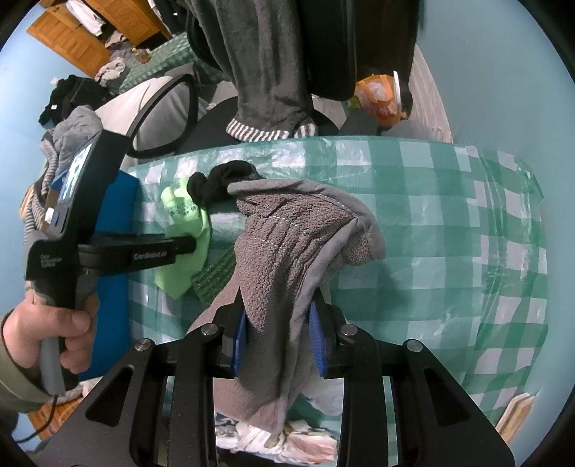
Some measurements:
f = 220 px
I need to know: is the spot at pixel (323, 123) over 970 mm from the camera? No.
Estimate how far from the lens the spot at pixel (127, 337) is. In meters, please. 0.254
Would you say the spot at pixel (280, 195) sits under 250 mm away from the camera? Yes.
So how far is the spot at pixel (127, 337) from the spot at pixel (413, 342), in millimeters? 359
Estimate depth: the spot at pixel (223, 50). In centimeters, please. 38.6
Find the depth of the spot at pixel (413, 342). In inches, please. 2.5
